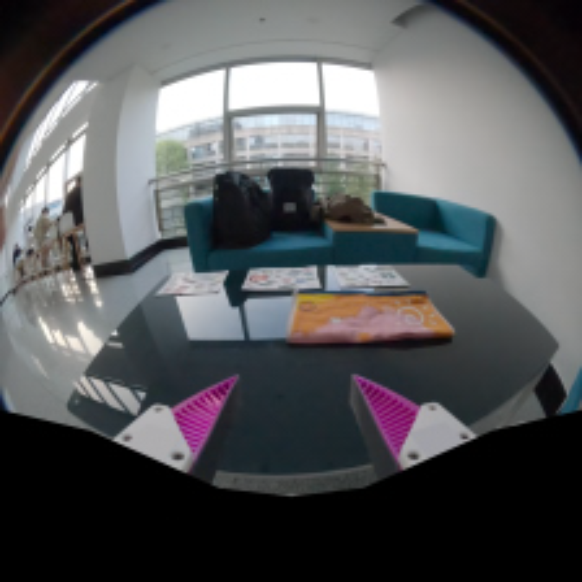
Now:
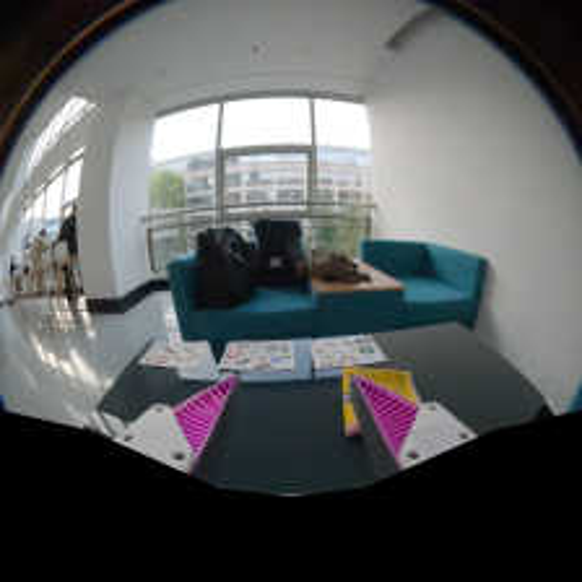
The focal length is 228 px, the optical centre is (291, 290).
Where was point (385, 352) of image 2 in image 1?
[406, 278]
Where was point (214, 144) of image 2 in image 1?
[221, 106]
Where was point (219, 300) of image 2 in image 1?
[236, 239]
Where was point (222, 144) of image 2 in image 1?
[229, 106]
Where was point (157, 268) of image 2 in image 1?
[164, 229]
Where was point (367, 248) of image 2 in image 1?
[379, 199]
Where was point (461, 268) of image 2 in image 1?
[470, 223]
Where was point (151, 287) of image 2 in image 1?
[160, 246]
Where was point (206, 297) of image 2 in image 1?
[222, 238]
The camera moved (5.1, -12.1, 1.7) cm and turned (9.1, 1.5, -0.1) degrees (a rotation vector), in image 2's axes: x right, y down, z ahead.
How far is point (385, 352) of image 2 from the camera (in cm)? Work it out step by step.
In image 1: (406, 278)
Lens distortion: too large to triangulate
Depth ≈ 63.3 cm
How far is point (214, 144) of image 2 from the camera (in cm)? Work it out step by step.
In image 1: (221, 106)
Lens distortion: too large to triangulate
Depth ≈ 257.6 cm
